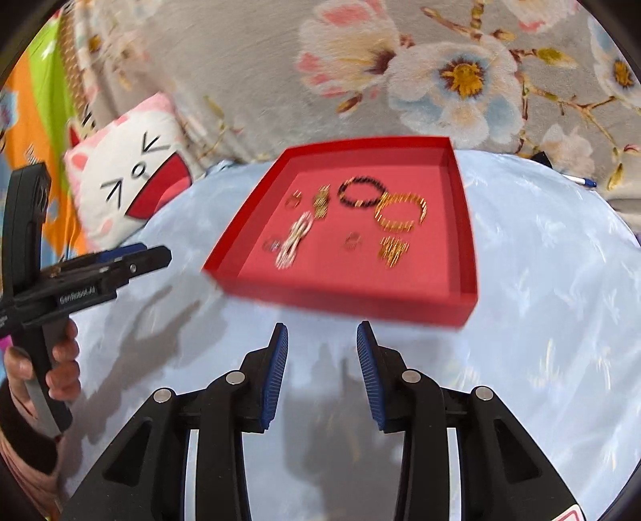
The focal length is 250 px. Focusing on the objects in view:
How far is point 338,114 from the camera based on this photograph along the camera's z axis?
378mm

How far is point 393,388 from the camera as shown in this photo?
0.074m

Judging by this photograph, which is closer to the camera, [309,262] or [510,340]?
[510,340]

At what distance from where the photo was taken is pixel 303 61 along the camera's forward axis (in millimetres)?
296

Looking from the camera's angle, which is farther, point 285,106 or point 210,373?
point 285,106

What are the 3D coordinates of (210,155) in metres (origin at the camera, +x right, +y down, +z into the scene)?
(-0.296, -0.302, 0.557)

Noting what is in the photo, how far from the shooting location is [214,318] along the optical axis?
0.241m

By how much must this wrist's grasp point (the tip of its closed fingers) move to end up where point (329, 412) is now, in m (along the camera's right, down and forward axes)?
(0.004, 0.067, 0.030)

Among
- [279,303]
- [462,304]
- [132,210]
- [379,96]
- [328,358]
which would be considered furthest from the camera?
[132,210]

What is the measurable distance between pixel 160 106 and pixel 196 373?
25.49 inches

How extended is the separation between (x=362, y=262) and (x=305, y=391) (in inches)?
5.22

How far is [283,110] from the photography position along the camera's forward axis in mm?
397

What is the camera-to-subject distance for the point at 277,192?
33.6 centimetres

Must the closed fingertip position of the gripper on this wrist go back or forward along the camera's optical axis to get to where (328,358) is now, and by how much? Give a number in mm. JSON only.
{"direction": "forward", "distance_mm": 60}

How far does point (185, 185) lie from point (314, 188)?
1.138ft

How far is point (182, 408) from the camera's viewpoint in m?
0.065

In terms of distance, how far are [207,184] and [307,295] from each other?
0.409 meters

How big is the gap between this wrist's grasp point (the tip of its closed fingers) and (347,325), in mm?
81

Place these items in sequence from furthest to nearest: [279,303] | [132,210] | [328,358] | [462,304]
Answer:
[132,210]
[279,303]
[328,358]
[462,304]

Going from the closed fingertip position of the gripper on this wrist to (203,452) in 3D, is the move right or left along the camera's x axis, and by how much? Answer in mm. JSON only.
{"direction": "left", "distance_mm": 31}

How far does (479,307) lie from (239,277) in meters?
0.213

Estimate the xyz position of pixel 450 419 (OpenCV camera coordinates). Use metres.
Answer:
(0.042, 0.049, 0.062)

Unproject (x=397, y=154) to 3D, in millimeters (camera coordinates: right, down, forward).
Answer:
(104, -160, 308)

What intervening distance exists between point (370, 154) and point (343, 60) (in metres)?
0.166

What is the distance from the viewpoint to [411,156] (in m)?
0.303

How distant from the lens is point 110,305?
11.75 inches

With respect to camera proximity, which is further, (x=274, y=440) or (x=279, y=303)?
(x=279, y=303)
